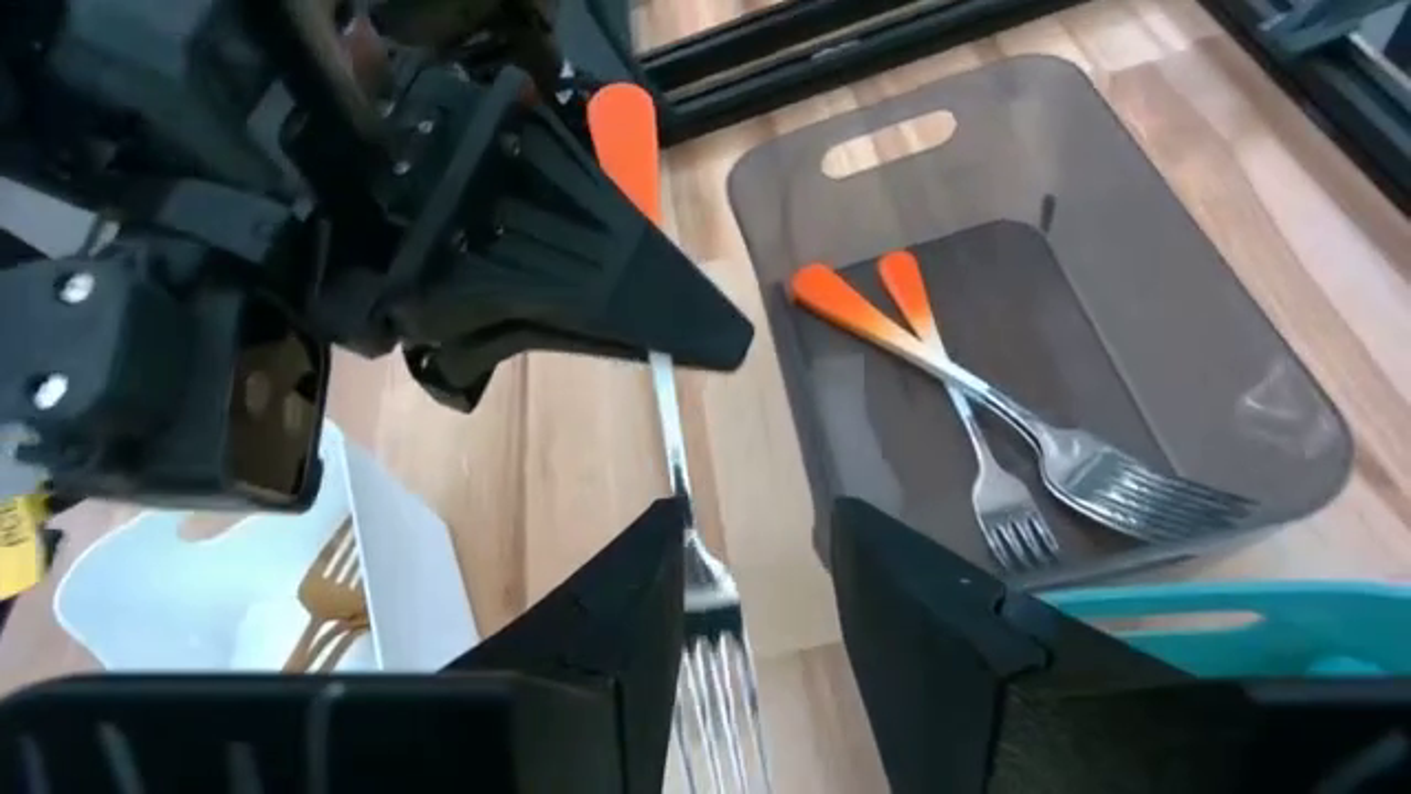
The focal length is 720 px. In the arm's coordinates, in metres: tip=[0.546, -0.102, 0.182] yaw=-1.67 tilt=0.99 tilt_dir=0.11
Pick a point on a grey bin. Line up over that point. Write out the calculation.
Grey bin: pixel (1235, 376)
Where the gripper would land: (880, 730)
Offset right in the picture ~ 0.150 m
Offset up in the picture ~ 0.115 m
Picture right, in the arm's axes = (cos(yaw), sin(yaw)) = (cos(-1.67), sin(-1.67)) = (-0.099, -0.995)
Picture up, in the arm's axes = (-sin(yaw), cos(yaw)) = (0.995, -0.099)
Move = offset right * picture right + offset up * picture up = 0.150 * (-0.099, -0.995) + 0.115 * (0.995, -0.099) = (0.100, -0.161) m
Target = tip + move = (0.546, -0.102) + (0.100, -0.161) = (0.646, -0.263) m
Distance to move = sqrt(0.100**2 + (-0.161)**2) = 0.190 m
Already lined up (within 0.02 m)? 0.190 >= 0.02, so no
